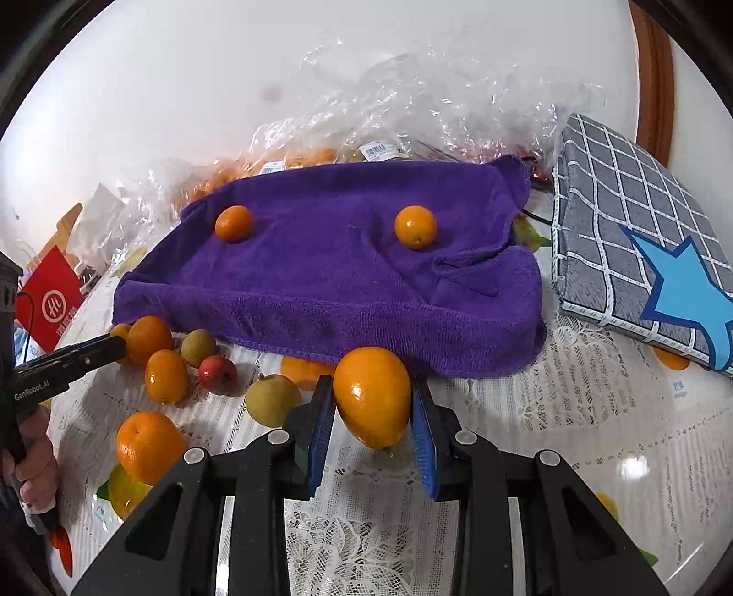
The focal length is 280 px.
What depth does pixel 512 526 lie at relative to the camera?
8.1cm

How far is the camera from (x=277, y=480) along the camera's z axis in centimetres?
6.1

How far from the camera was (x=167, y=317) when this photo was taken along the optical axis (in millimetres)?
186

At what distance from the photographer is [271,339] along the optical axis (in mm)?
155

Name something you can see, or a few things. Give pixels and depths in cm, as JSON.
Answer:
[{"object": "mango", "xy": [372, 394], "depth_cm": 9.9}]

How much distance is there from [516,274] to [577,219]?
117 mm

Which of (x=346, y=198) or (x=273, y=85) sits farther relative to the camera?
(x=273, y=85)

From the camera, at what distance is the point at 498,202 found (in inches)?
7.49

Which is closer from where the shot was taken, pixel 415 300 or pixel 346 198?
pixel 415 300

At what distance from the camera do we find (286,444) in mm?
71

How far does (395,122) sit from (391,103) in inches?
1.53

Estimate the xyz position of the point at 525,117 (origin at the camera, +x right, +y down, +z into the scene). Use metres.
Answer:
(0.159, -0.200, 0.207)

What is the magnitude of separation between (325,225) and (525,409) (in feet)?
0.715

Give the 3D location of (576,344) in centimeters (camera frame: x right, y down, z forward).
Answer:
(12.1, 1.9, 13.4)

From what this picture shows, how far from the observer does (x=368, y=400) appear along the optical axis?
9.8cm

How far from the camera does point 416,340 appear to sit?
125mm

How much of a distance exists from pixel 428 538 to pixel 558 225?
0.743ft

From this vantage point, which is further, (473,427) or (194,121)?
(194,121)
